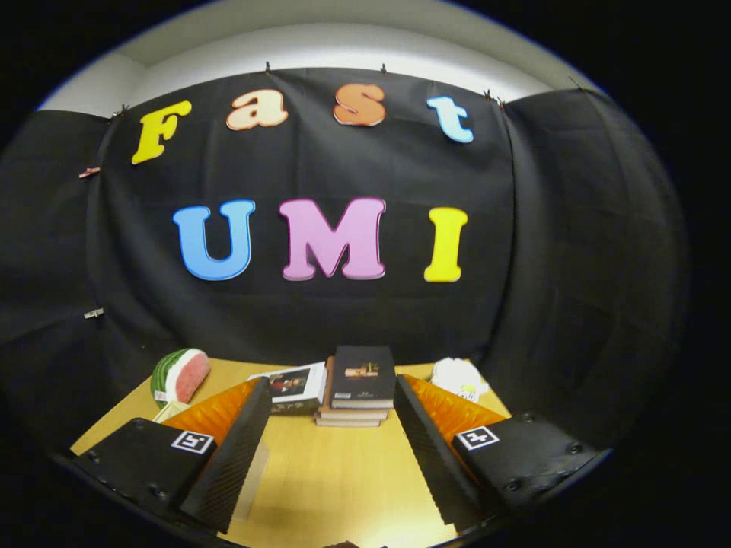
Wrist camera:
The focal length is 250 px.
Question: Which is closer: the surface at 212,143, the surface at 514,225?
Answer: surface at 212,143

Question: how far away is the surface at 432,246 from the surface at 352,301
Answer in inches. Just the number.
Answer: 14.6

Question: How far from the camera would you say the surface at 518,173 is? Answer in inches. Just the number.
Answer: 33.5

Question: i need the depth for the surface at 432,246
Answer in inches. Just the number.
Answer: 34.9

Question: I want to know how far the surface at 352,301 is from the camera. Answer in inches. Just the number.
Answer: 34.7

Question: Estimate how far from the lens the surface at 508,374 is. Answer in inches. Just the number.
Answer: 35.6

Question: What distance separates the surface at 257,303 from the camera? Answer in inches. Just the number.
Answer: 32.8

Question: How distant is the surface at 514,225 from the surface at 212,143? Answer in inches. Just the number.
Answer: 49.8

